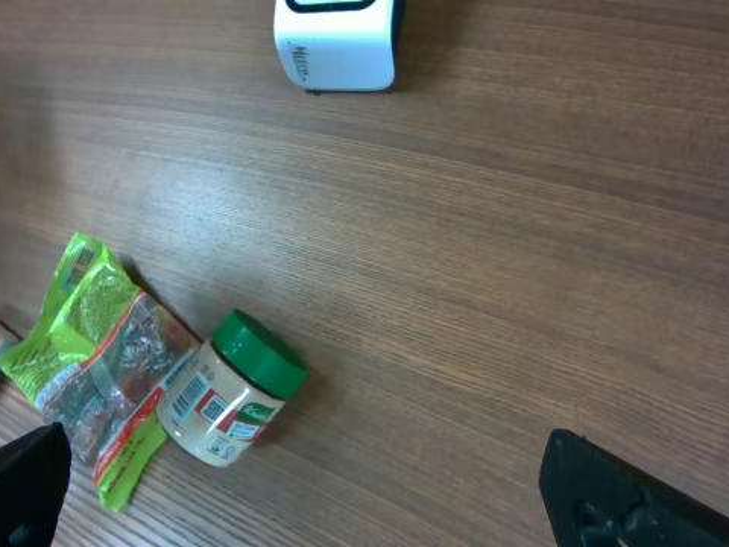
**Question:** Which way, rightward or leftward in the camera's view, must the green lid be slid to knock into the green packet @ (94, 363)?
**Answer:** Leftward

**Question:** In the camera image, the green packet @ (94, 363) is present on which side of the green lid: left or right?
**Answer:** Left

